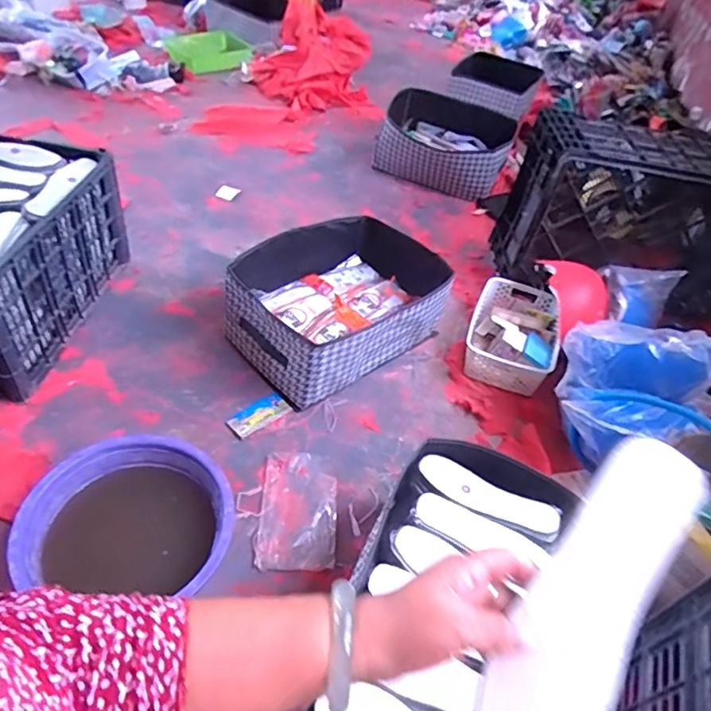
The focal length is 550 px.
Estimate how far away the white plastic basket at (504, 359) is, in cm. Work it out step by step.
Edge pixels: (530, 286), (499, 388)
True size ≈ 25.2 cm
Size in the image = √((530 − 499)² + (388 − 286)²) = 107 px
Distance from the camera = focal length × true size / size in the image = 550 × 25.2 / 107 = 129.5 cm
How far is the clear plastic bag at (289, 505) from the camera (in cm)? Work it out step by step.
Edge pixels: (294, 453), (294, 570)
True size ≈ 20.3 cm
Size in the image = 570 − 453 = 117 px
Distance from the camera = focal length × true size / size in the image = 550 × 20.3 / 117 = 95.4 cm
